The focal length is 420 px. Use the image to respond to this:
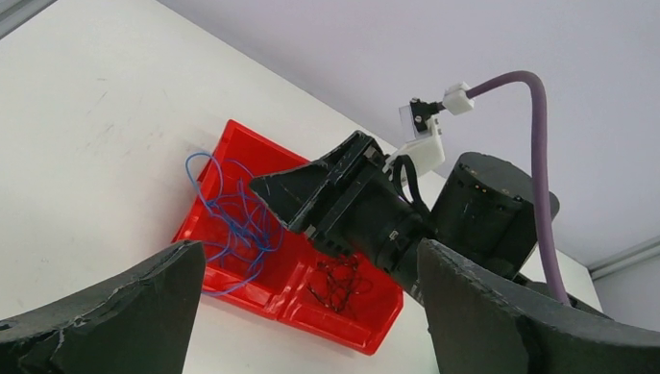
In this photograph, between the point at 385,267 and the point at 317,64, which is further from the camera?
the point at 317,64

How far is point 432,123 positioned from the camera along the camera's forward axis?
1.155ft

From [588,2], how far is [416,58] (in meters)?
0.24

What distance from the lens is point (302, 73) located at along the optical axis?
2.349ft

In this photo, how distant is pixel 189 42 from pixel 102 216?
1.113 ft

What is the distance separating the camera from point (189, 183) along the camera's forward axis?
1.575 ft

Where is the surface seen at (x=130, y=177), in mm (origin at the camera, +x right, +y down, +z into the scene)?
(-216, -10, 442)

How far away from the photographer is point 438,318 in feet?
0.41

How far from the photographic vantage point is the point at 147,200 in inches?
17.26

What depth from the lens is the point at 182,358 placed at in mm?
125

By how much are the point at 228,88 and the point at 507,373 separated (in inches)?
23.46

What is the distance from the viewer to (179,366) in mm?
122

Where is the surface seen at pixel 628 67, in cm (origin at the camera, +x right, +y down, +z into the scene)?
(45.6, -18.2, 65.3)

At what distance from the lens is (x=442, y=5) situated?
0.62 meters

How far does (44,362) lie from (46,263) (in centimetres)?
35.5

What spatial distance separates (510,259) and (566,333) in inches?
8.90

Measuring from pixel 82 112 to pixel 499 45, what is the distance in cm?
58.6

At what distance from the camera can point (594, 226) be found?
88.3 cm

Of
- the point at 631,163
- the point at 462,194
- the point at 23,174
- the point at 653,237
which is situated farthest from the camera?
the point at 653,237

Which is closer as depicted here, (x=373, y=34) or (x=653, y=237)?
(x=373, y=34)

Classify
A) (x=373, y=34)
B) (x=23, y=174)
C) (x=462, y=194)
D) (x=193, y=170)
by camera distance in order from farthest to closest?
(x=373, y=34) → (x=193, y=170) → (x=23, y=174) → (x=462, y=194)

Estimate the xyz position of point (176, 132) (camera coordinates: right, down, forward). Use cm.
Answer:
(-19.2, -6.8, 51.4)

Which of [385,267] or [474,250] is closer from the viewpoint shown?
[474,250]
